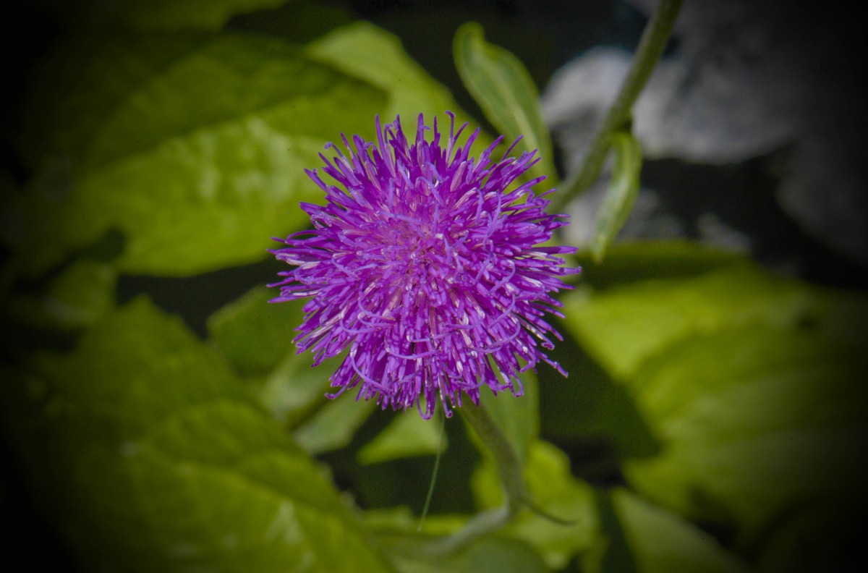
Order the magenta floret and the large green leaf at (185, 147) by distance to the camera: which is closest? The magenta floret
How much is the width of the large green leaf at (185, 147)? 4.7 centimetres
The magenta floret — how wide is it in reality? 4.1 centimetres
